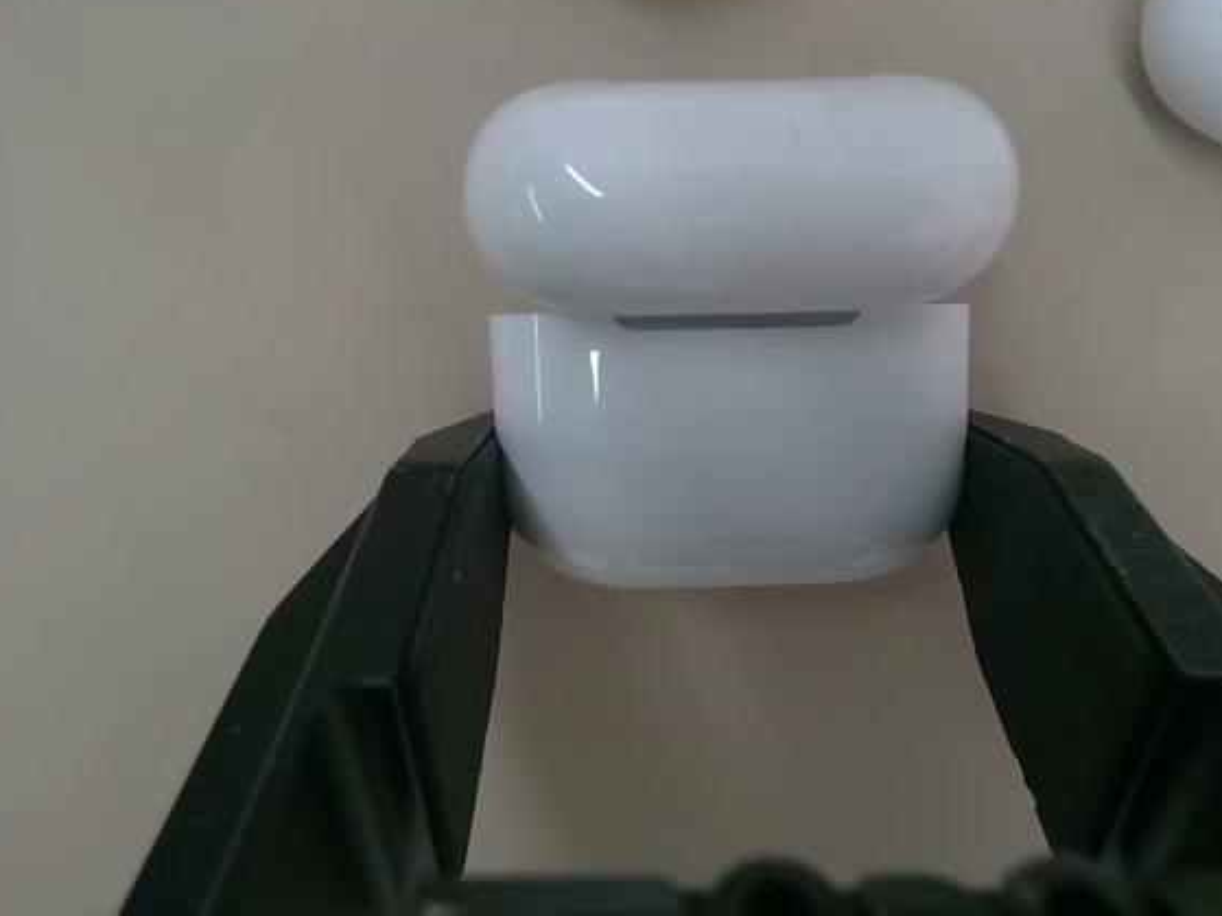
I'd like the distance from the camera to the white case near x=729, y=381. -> roughly 8.4 centimeters
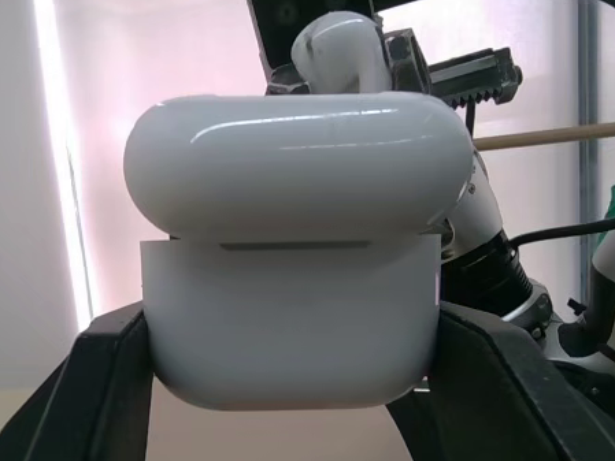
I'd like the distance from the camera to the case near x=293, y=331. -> roughly 8.8 centimeters
